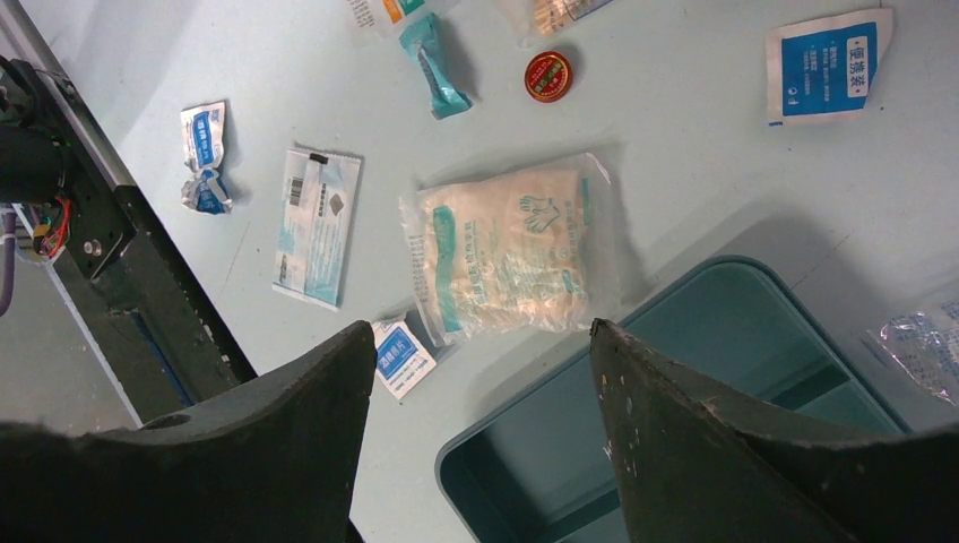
Answer right or left: which side of the dark teal tray @ (524, 470) is the gripper on in the image?
left
With the packet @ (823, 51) as the goal, is the required motion of the dark teal tray @ (524, 470) to the left or to the right in the image?
right
The packet remains still. In the picture, must the dark teal tray @ (524, 470) travel down or up to get to it?
up
